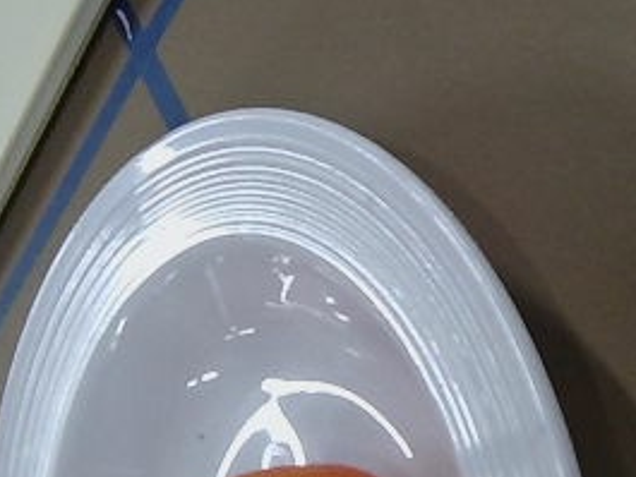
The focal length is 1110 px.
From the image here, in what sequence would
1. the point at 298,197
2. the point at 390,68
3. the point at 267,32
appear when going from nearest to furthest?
the point at 298,197
the point at 390,68
the point at 267,32

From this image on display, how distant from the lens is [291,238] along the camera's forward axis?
0.790 feet

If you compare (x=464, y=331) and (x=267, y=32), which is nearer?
(x=464, y=331)

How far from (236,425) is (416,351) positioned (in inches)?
3.57

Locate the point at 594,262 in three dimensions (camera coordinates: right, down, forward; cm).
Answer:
(5.5, 0.5, 21.6)

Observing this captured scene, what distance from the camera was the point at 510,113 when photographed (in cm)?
23.6

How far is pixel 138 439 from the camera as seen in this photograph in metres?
0.30

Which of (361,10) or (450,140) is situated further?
(361,10)

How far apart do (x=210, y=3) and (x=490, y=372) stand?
18.2cm

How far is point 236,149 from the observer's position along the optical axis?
252 millimetres

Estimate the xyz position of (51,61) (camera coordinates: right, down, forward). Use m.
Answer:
(-0.087, -0.059, 0.379)

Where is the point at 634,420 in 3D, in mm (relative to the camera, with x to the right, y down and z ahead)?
(60, 35, 206)

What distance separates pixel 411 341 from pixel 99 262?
0.395ft

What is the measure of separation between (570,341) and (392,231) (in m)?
0.04

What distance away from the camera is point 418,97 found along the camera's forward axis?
25.9 cm

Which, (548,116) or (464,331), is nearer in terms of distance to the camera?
(464,331)

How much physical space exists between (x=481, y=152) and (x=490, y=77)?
0.02 m

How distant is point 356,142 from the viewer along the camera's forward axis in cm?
22.0

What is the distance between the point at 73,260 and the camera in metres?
0.31

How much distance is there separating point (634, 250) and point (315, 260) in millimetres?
67

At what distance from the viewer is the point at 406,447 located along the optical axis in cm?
23.8

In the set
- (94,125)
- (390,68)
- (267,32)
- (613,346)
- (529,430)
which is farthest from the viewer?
(94,125)

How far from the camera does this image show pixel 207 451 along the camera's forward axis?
29.2 cm
